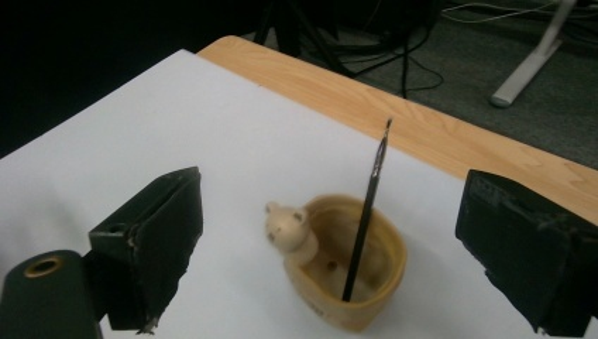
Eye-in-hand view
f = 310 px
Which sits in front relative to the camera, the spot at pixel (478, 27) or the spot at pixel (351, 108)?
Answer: The spot at pixel (351, 108).
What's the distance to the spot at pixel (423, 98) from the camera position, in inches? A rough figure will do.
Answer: Approx. 50 inches.
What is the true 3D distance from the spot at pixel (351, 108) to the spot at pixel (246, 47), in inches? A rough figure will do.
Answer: Approx. 10 inches.
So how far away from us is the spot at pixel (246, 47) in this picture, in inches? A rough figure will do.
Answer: Approx. 21 inches.
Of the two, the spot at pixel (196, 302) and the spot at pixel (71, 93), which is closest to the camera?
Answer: The spot at pixel (196, 302).
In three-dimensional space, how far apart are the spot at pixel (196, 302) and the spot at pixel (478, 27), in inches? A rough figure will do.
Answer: Approx. 71 inches.
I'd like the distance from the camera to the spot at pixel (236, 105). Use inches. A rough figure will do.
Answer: Approx. 16 inches.
